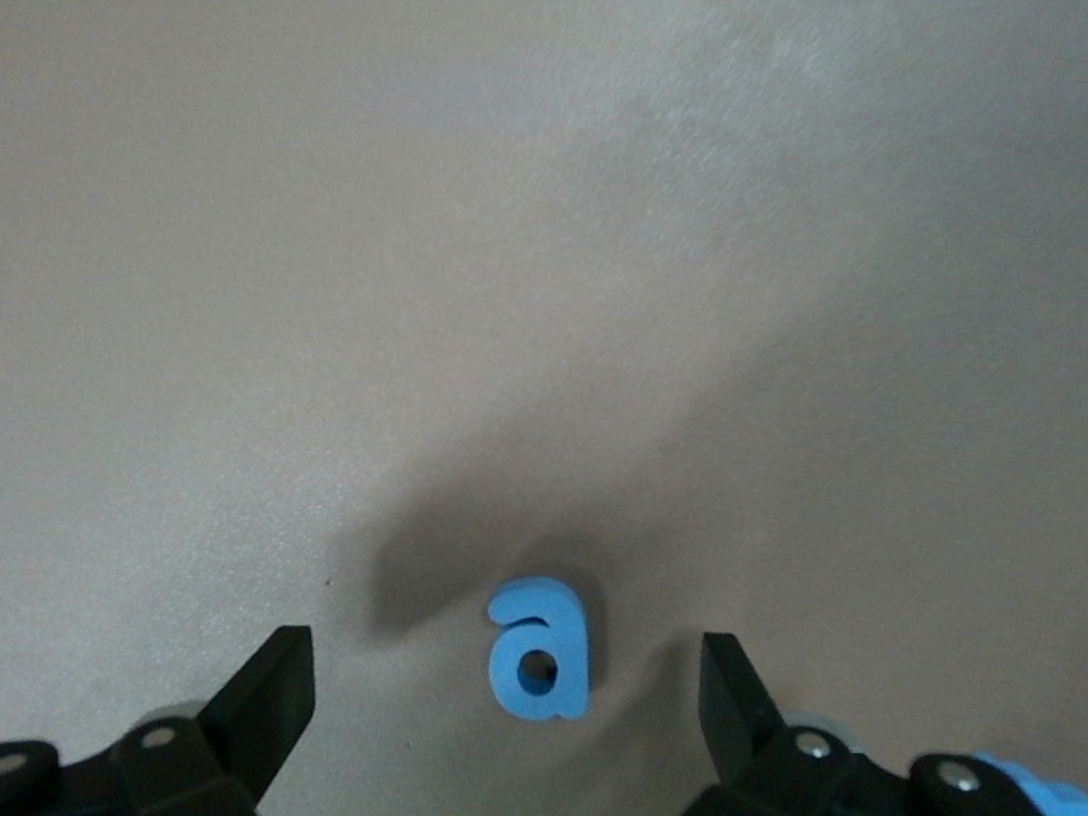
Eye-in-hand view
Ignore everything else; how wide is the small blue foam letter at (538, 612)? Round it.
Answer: Roughly 1 inch.
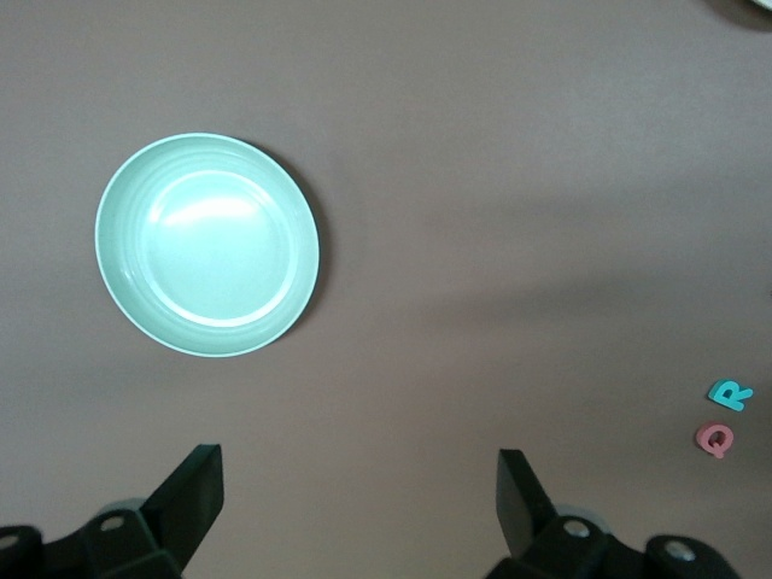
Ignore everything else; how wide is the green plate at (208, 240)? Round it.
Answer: Roughly 8 inches.
